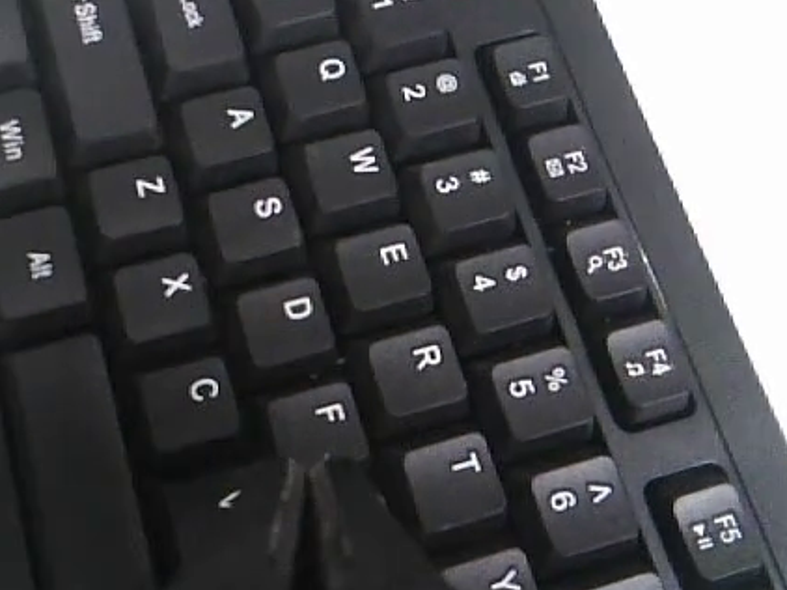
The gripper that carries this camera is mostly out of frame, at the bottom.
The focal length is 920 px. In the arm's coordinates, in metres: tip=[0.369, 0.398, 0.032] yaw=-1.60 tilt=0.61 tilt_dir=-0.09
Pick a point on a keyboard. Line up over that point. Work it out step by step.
Keyboard: at (250, 185)
Going straight down, the gripper lands at: (292, 570)
Error right in the image ≈ -0.009 m
Error up in the image ≈ 0.065 m
Image right, in the arm's axes = (cos(yaw), sin(yaw)) = (cos(-1.60), sin(-1.60)) = (-0.029, -1.000)
Image up, in the arm's axes = (-sin(yaw), cos(yaw)) = (1.000, -0.029)
Move = error right × image right + error up × image up = -0.009 × (-0.029, -1.000) + 0.065 × (1.000, -0.029) = (0.065, 0.007) m
New position = tip + move = (0.369, 0.398) + (0.065, 0.007) = (0.434, 0.405) m
Length of the move = √(0.065² + 0.007²) = 0.065 m
Lined up already (within 0.02 m)? 0.065 ≥ 0.02, so no
